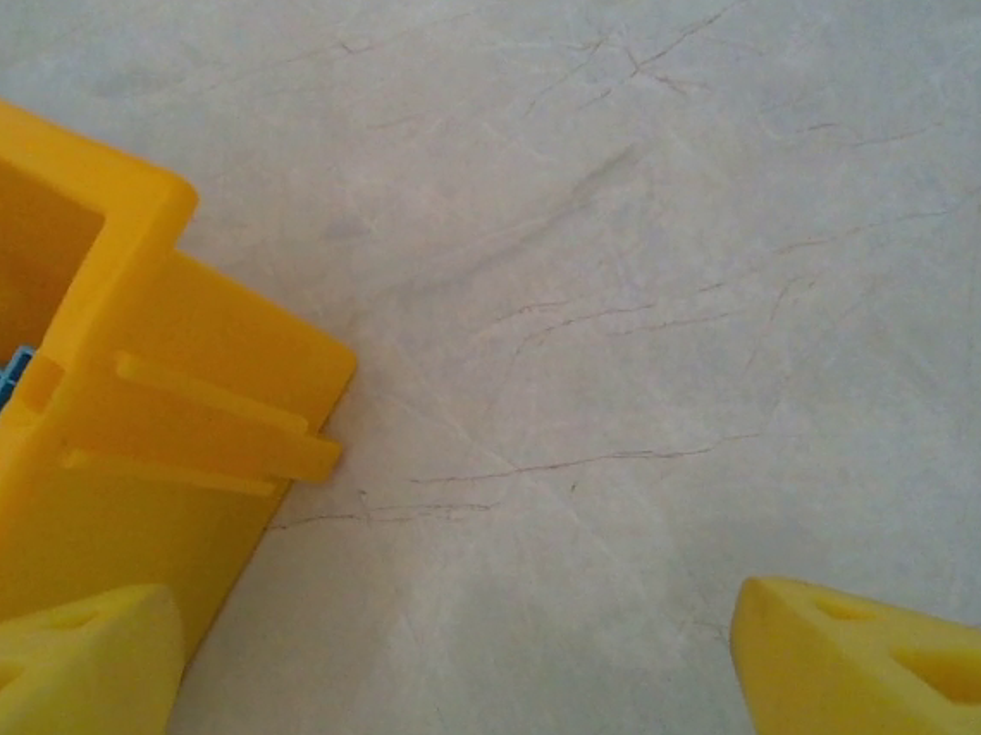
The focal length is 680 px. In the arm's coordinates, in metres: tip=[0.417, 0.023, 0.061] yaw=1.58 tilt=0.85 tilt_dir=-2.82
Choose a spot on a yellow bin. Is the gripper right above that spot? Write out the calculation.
Yellow bin: pixel (145, 450)
Going straight down, the gripper lands at: (535, 612)
Offset right in the image ≈ -0.050 m
Offset up in the image ≈ 0.025 m
Image right, in the arm's axes = (cos(yaw), sin(yaw)) = (cos(1.58), sin(1.58)) = (-0.009, 1.000)
Image up, in the arm's axes = (-sin(yaw), cos(yaw)) = (-1.000, -0.009)
Move = offset right × image right + offset up × image up = -0.050 × (-0.009, 1.000) + 0.025 × (-1.000, -0.009) = (-0.025, -0.050) m
Goal = tip + move = (0.417, 0.023) + (-0.025, -0.050) = (0.392, -0.027) m
Distance to move = √((-0.025)² + (-0.050)²) = 0.056 m
Lined up (within 0.02 m)? 0.056 ≥ 0.02, so no
